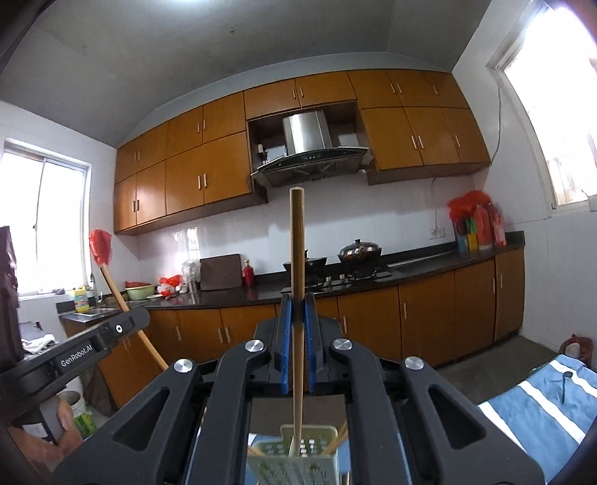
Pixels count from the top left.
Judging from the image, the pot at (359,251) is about twenty-eight centimetres long.
